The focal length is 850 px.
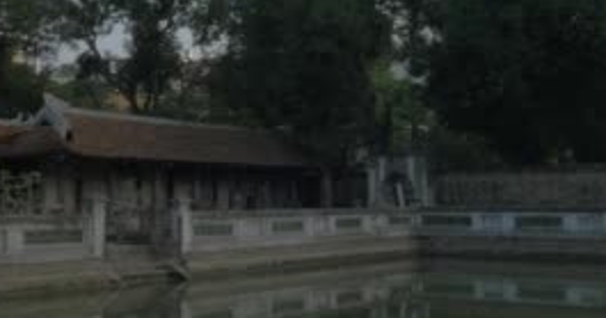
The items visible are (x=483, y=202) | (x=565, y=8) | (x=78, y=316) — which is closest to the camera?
(x=78, y=316)

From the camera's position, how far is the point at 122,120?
70.0 ft

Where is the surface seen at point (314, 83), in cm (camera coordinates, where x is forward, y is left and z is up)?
(2320, -31, 207)

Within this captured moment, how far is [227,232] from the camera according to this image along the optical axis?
655 inches

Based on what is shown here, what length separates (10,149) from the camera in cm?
2028

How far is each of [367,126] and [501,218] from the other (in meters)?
5.37

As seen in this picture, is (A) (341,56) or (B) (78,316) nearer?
(B) (78,316)

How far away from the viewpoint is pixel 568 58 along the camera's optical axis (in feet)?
68.4

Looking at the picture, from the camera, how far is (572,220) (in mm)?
18920

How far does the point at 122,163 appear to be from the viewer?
2101cm

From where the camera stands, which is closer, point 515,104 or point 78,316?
point 78,316

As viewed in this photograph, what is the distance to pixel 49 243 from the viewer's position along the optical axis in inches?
540

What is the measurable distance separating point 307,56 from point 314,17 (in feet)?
4.26

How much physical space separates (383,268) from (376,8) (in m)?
8.14

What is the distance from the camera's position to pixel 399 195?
23.8 m

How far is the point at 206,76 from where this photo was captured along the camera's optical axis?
1106 inches

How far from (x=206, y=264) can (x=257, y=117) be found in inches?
415

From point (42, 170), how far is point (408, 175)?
1002 cm

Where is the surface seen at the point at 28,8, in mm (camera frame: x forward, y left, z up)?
(24010, 7806, 4300)

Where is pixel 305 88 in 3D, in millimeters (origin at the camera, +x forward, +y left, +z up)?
(23410, -63, 1967)

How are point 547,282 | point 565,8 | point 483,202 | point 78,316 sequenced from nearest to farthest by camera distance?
point 78,316
point 547,282
point 565,8
point 483,202

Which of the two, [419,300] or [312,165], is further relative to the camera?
[312,165]

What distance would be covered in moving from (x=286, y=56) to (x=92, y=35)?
9.00m
